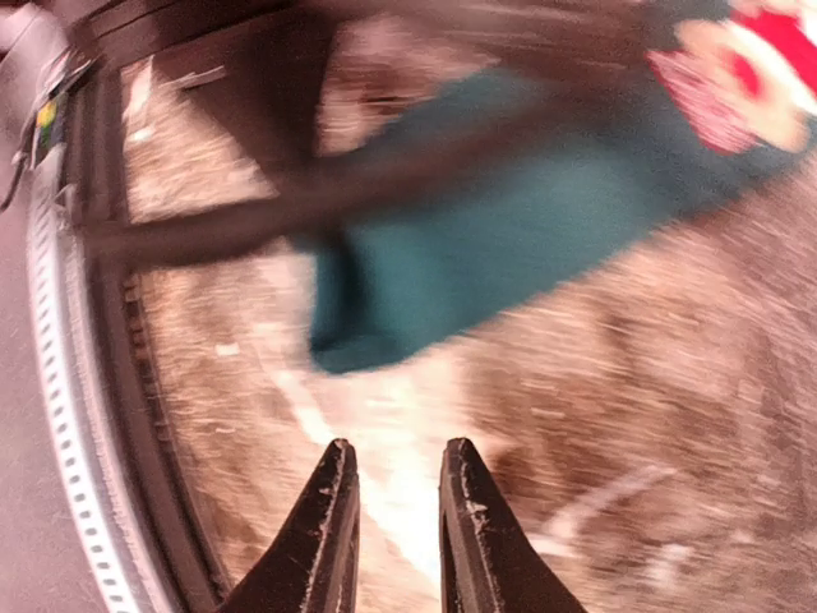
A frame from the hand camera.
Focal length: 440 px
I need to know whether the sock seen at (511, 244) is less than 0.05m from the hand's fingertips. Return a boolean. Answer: false
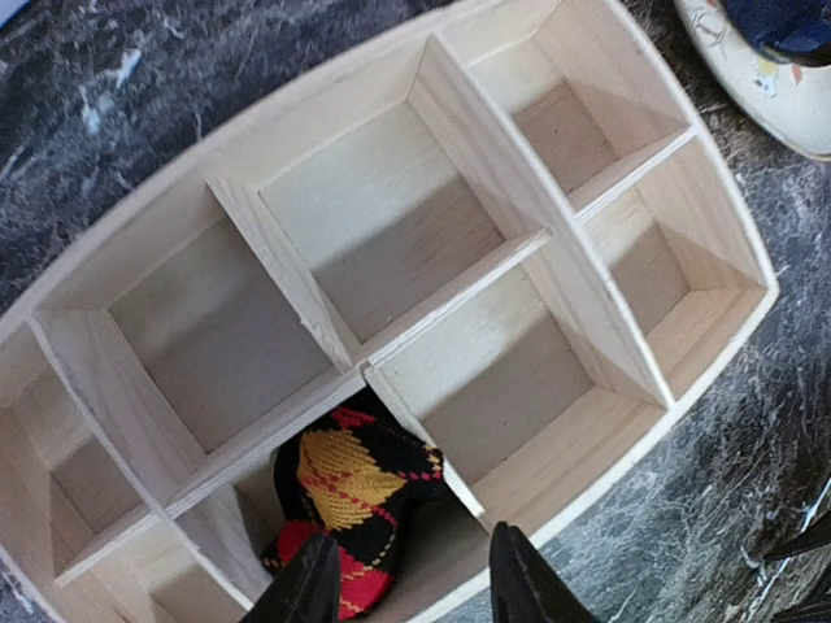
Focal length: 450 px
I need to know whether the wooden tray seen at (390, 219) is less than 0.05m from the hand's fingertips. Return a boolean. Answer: false
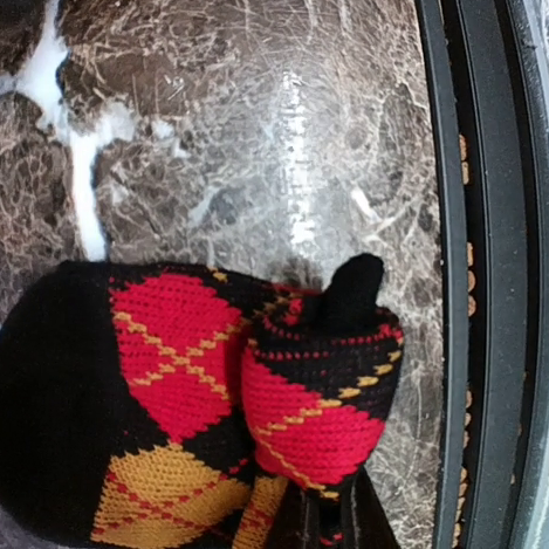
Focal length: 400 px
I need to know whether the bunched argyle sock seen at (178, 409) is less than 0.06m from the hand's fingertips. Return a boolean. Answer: true
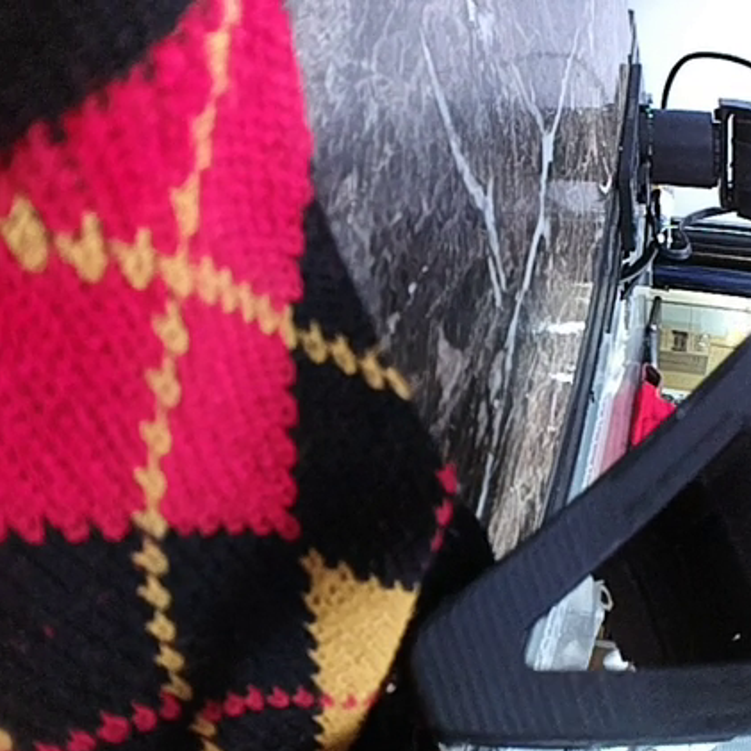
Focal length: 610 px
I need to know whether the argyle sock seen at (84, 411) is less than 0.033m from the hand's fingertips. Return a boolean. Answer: false
